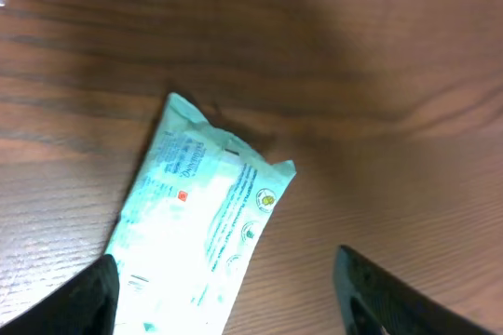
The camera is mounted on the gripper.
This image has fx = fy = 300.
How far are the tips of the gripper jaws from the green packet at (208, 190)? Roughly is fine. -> 7cm.
